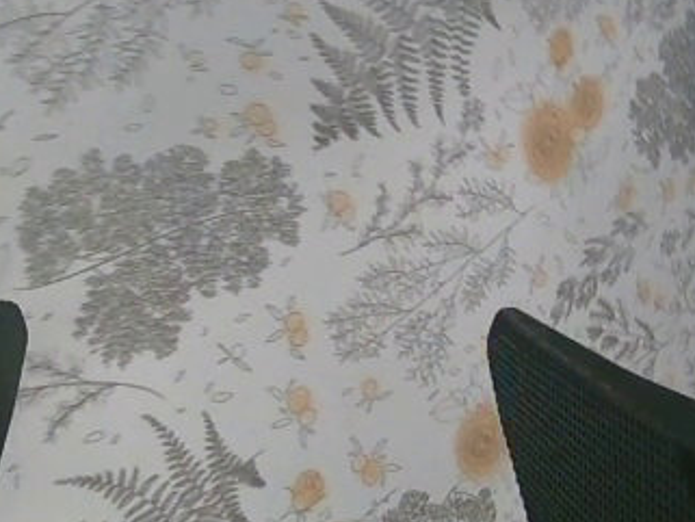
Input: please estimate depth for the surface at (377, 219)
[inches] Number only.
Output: 16.5
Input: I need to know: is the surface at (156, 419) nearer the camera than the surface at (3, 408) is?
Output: nope
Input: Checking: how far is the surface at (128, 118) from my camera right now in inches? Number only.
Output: 13.2
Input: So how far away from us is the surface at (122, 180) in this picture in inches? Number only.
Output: 13.2
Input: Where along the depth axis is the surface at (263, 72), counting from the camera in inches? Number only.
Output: 14.7
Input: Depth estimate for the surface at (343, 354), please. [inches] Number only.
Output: 16.2
